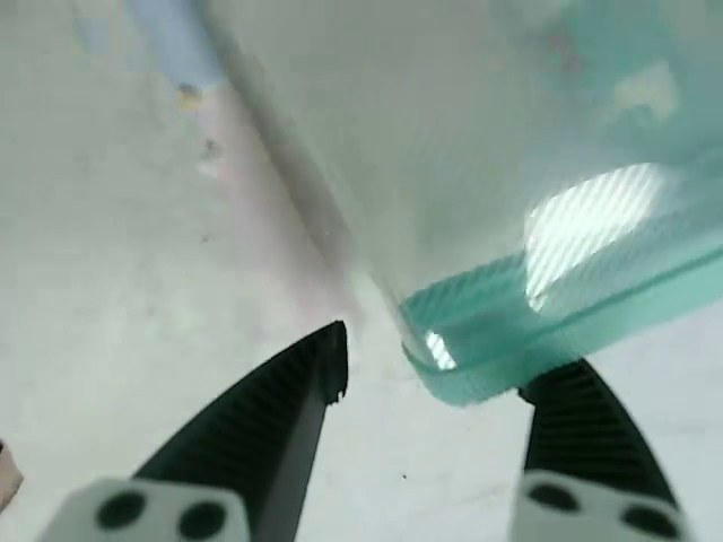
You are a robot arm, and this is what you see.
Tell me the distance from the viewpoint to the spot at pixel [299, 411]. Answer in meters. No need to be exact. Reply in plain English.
The spot at pixel [299, 411] has a depth from the camera of 0.10m.

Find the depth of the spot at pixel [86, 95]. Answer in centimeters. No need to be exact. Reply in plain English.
The estimated depth of the spot at pixel [86, 95] from the camera is 14cm.

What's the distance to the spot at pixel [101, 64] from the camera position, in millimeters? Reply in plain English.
The distance from the camera to the spot at pixel [101, 64] is 140mm.

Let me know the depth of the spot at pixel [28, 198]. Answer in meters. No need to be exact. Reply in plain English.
The spot at pixel [28, 198] sits 0.16m from the camera.

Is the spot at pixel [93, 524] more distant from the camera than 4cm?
Yes.

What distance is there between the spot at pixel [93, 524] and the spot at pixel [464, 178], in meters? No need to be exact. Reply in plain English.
From the spot at pixel [93, 524] to the spot at pixel [464, 178] it is 0.12m.

